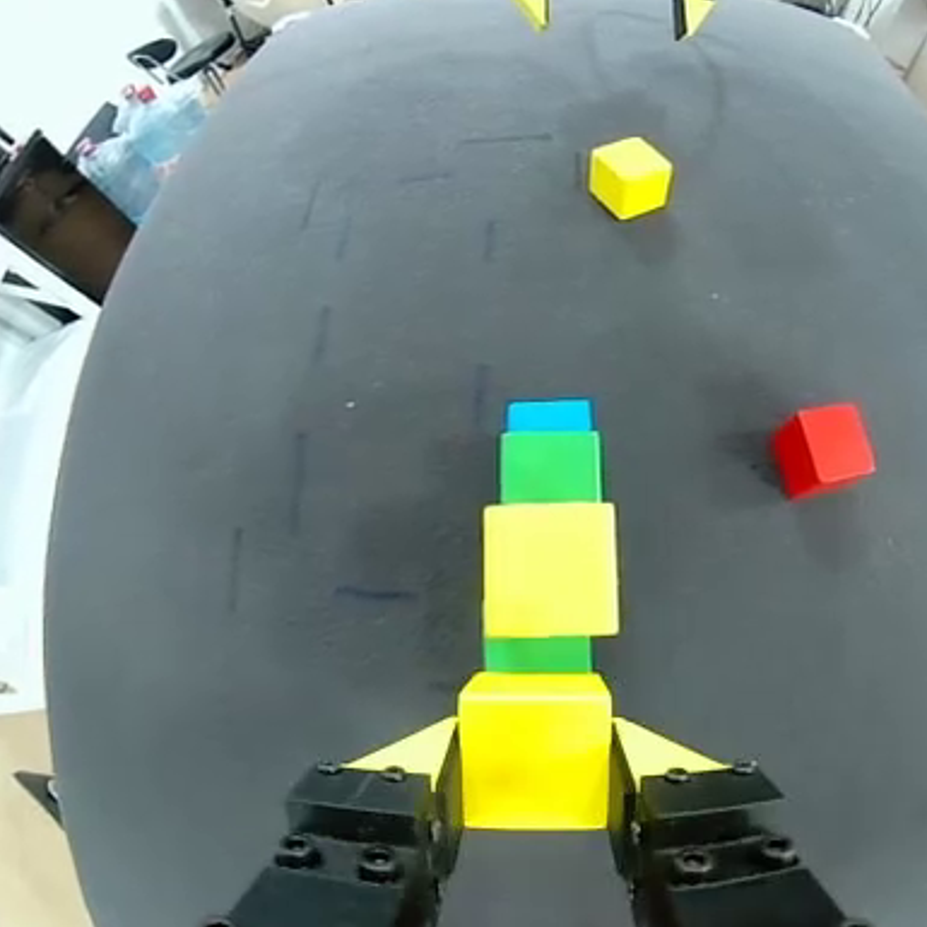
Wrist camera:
Query: To touch the red cube at pixel <824, 451> and then the yellow cube at pixel <550, 552>, should the gripper travel to the left or right?
Result: left
Query: In Hebrew reading order, which of the green cube at pixel <545, 463> or the red cube at pixel <824, 451> would be read last?
Result: the green cube
Query: With focus locked on the red cube at pixel <824, 451>, does the yellow cube at pixel <550, 552> sit behind the focus or in front of the focus?
Result: in front of the focus
